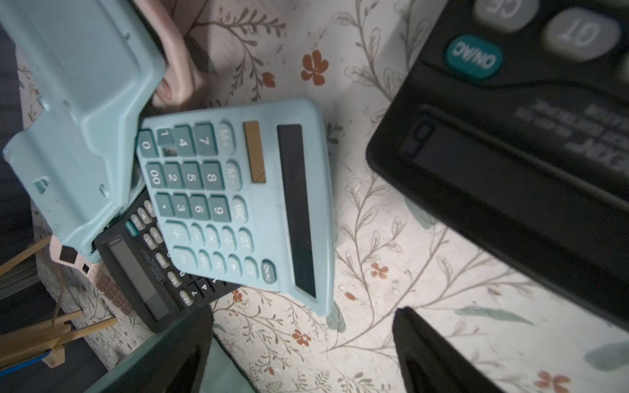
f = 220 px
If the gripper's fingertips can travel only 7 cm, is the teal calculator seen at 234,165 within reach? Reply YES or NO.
NO.
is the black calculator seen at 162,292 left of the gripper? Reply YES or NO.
YES.
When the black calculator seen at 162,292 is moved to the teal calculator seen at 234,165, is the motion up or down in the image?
Up.
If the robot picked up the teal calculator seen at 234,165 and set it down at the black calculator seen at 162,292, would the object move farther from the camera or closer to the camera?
Farther.
